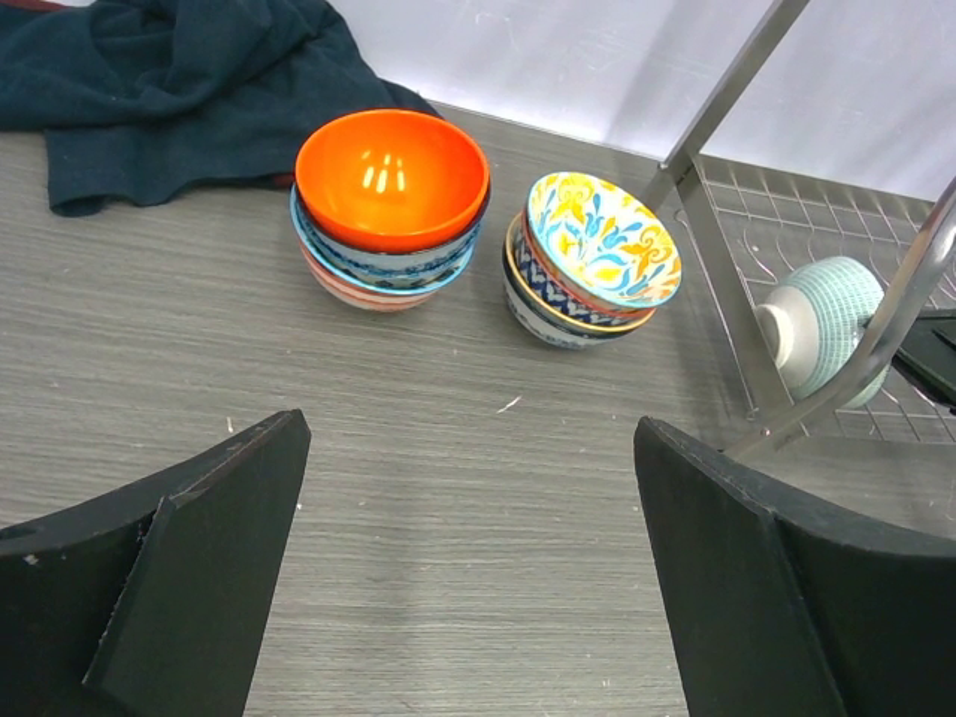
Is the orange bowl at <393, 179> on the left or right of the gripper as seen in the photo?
Left.
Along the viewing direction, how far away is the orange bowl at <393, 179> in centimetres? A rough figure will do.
Approx. 37 centimeters.
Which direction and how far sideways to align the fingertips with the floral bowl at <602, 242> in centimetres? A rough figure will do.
Right 10 centimeters.
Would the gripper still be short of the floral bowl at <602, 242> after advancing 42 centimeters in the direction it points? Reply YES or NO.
NO.
